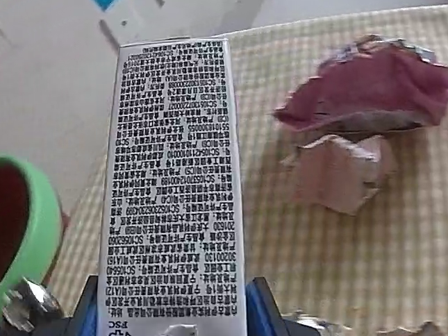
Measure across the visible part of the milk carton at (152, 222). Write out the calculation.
True size ≈ 3.8 cm
Opposite edges: (102, 224), (243, 219)
Apparent size = sqrt((243 - 102)^2 + (224 - 219)^2) = 141 px
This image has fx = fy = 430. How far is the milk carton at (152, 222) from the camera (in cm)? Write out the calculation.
Distance from the camera = focal length * true size / apparent size = 430 * 3.8 / 141 = 11.6 cm
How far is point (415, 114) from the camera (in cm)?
25.3
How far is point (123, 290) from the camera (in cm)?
10.7
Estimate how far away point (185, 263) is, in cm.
10.7
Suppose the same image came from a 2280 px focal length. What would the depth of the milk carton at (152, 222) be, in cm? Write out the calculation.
Distance from the camera = focal length * true size / apparent size = 2280 * 3.8 / 141 = 61.4 cm
